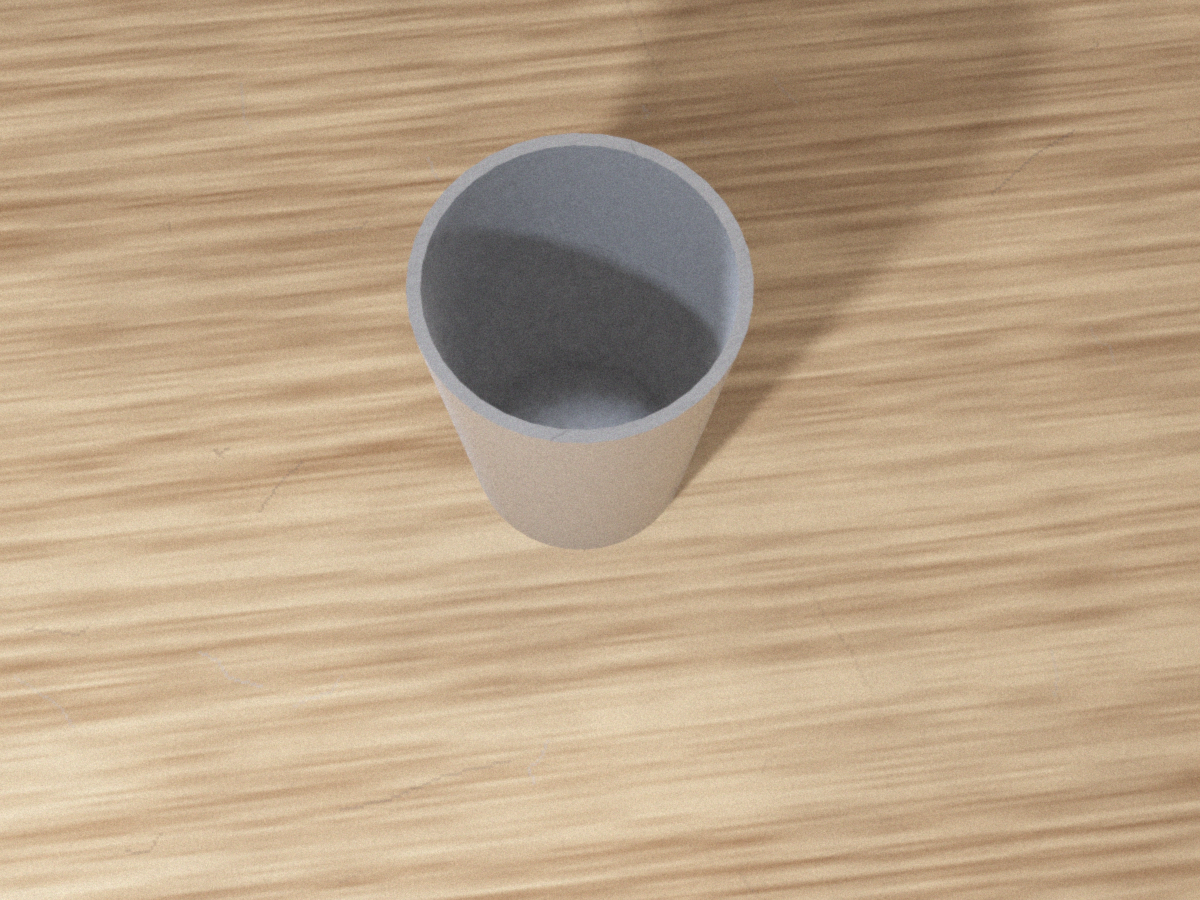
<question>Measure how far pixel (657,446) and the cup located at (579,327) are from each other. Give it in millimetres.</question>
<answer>Straight line: 79 millimetres.</answer>
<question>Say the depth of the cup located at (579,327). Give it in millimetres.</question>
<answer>About 580 millimetres.</answer>
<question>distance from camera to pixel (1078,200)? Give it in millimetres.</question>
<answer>616 millimetres.</answer>
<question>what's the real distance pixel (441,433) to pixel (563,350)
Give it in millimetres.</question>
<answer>Just about 36 millimetres.</answer>
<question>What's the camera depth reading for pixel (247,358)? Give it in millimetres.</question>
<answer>597 millimetres or so.</answer>
